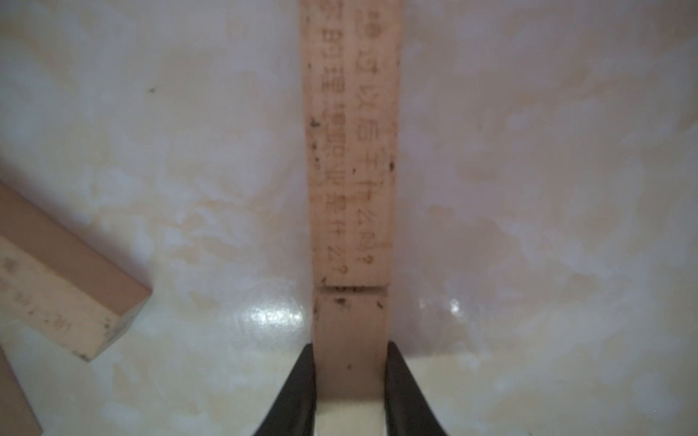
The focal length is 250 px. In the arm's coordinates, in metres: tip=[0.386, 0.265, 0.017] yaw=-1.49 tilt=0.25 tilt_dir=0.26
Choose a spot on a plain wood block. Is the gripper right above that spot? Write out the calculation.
Plain wood block: at (349, 321)
Going straight down, the gripper lands at: (347, 357)
Error right in the picture: about 0.001 m
Error up in the picture: about 0.024 m
Picture right, in the arm's axes = (cos(yaw), sin(yaw)) = (cos(-1.49), sin(-1.49)) = (0.081, -0.997)
Picture up, in the arm's axes = (-sin(yaw), cos(yaw)) = (0.997, 0.081)
Move = error right * picture right + error up * picture up = 0.001 * (0.081, -0.997) + 0.024 * (0.997, 0.081) = (0.024, 0.001) m
New position = tip + move = (0.386, 0.265) + (0.024, 0.001) = (0.410, 0.266) m
Distance to move = sqrt(0.024^2 + 0.001^2) = 0.024 m
Lined up (within 0.02 m)? 0.024 >= 0.02, so no
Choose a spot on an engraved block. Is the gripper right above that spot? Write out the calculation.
Engraved block: at (351, 151)
Going straight down, the gripper lands at: (347, 357)
Error right in the picture: about 0.001 m
Error up in the picture: about 0.072 m
Picture right, in the arm's axes = (cos(yaw), sin(yaw)) = (cos(-1.49), sin(-1.49)) = (0.081, -0.997)
Picture up, in the arm's axes = (-sin(yaw), cos(yaw)) = (0.997, 0.081)
Move = error right * picture right + error up * picture up = 0.001 * (0.081, -0.997) + 0.072 * (0.997, 0.081) = (0.072, 0.005) m
New position = tip + move = (0.386, 0.265) + (0.072, 0.005) = (0.458, 0.270) m
Distance to move = sqrt(0.072^2 + 0.005^2) = 0.072 m
Lined up (within 0.02 m)? 0.072 >= 0.02, so no
